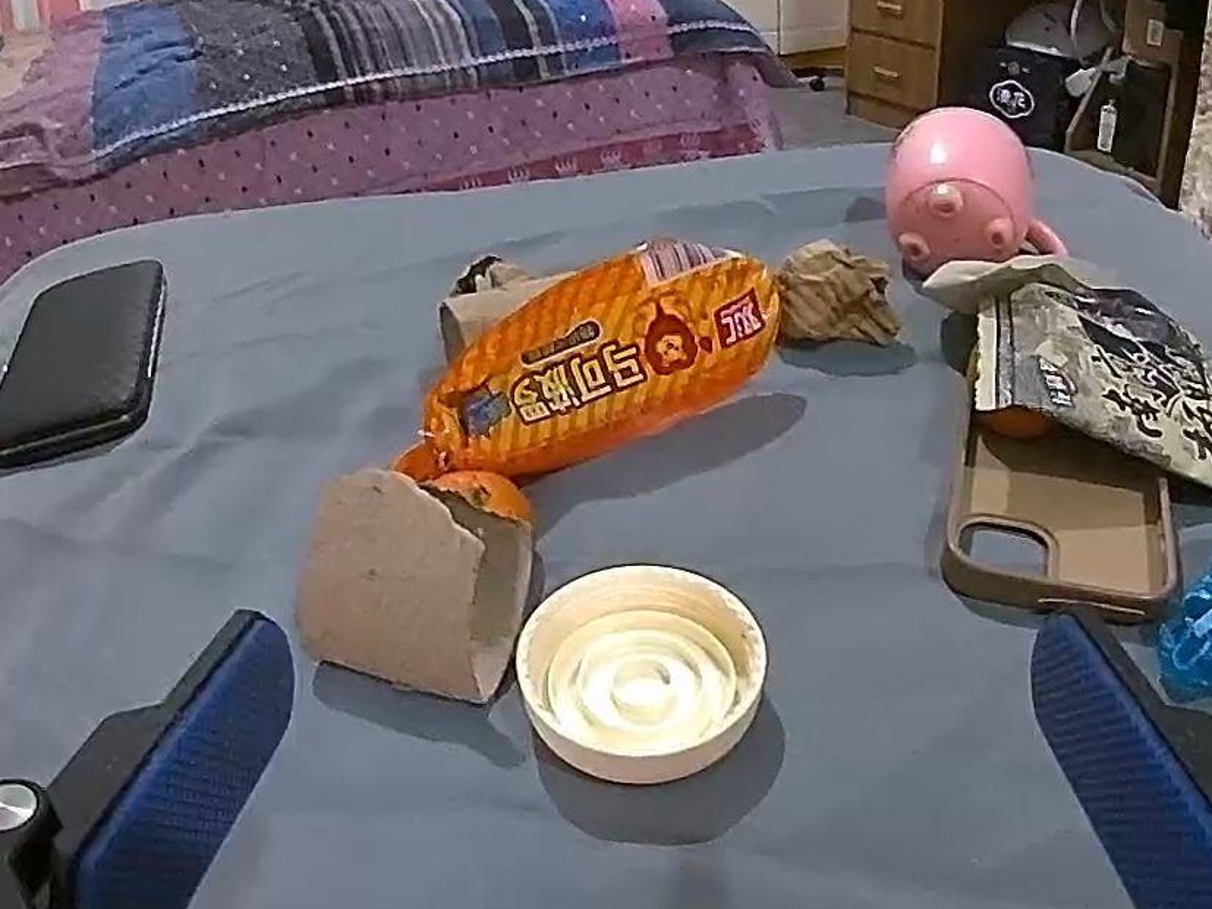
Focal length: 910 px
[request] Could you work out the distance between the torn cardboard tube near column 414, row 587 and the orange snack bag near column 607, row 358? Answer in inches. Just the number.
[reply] 5.1
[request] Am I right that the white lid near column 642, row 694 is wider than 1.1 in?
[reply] Yes.
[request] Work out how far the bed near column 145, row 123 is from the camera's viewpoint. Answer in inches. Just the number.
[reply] 39.4
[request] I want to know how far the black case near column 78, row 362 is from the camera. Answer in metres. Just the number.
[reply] 0.355
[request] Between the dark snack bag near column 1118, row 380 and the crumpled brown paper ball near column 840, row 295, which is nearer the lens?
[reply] dark snack bag
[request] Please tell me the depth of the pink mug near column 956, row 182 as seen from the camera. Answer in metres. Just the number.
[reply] 0.405
